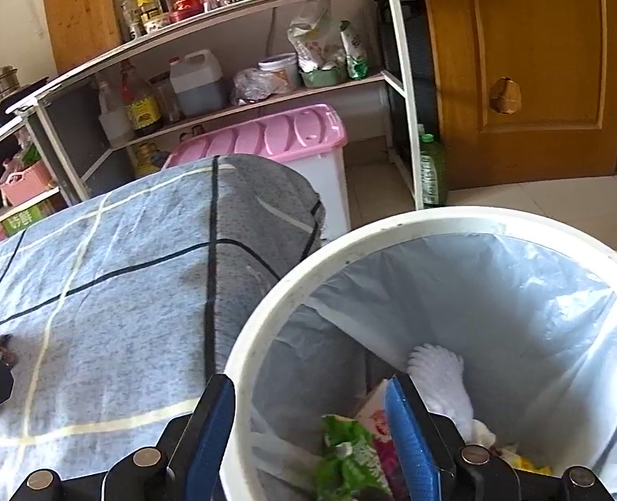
### What's the range from the camera to point (599, 470)?
[A] 13 centimetres
[B] 75 centimetres
[C] 24 centimetres
[D] 42 centimetres
[A] 13 centimetres

### Judging by depth only, is point (119, 144) nearer to the viewer than point (178, 412)?
[A] No
[B] Yes
[A] No

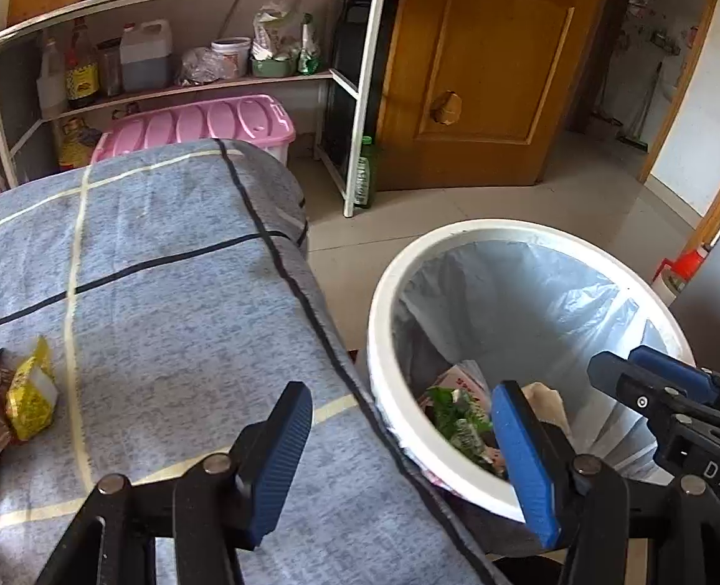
### What's the range from the camera to point (311, 37)?
[A] 336 centimetres
[B] 627 centimetres
[C] 181 centimetres
[D] 97 centimetres
[D] 97 centimetres

### Judging by depth only, is point (511, 437) nearer to the viewer than point (435, 9)?
[A] Yes
[B] No
[A] Yes

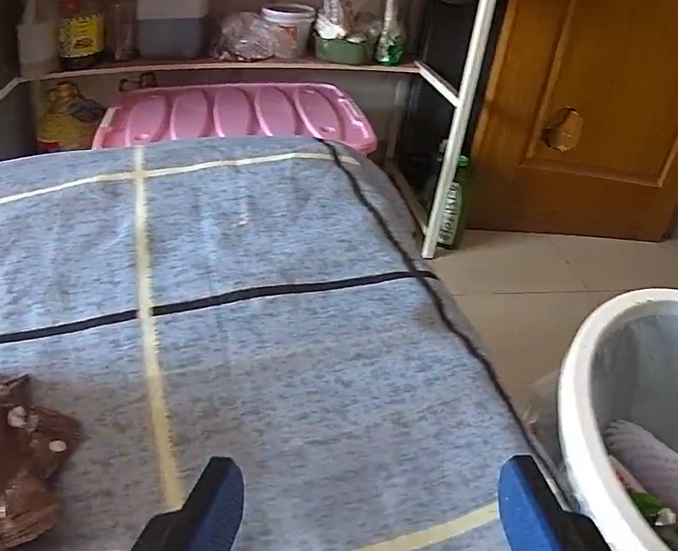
### What's the range from the camera to point (256, 212)?
[A] 55 centimetres
[B] 34 centimetres
[B] 34 centimetres

### Judging by depth only, is point (157, 192) nearer to the viewer than point (596, 63)?
[A] Yes
[B] No
[A] Yes

